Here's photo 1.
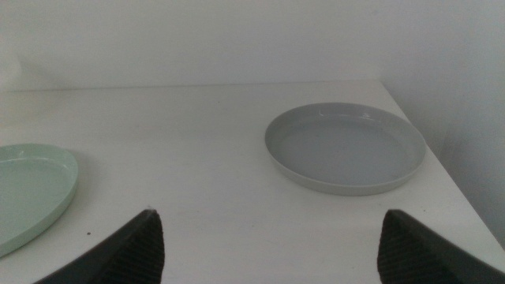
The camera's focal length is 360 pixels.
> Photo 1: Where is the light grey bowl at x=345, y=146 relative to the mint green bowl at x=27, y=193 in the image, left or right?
right
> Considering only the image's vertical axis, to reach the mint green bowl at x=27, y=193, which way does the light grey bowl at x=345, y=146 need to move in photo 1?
down
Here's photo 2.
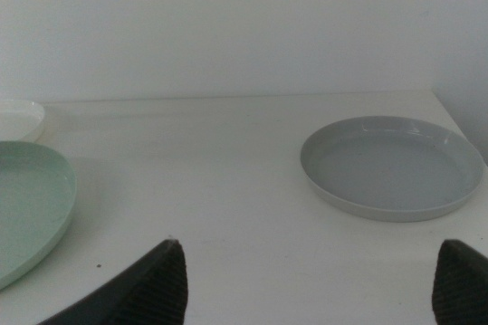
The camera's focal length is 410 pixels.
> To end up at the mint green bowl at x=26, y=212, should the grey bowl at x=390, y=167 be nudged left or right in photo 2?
left
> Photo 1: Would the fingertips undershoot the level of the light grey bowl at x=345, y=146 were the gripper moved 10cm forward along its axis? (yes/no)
yes
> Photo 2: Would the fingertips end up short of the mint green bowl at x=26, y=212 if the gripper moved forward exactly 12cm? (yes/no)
yes
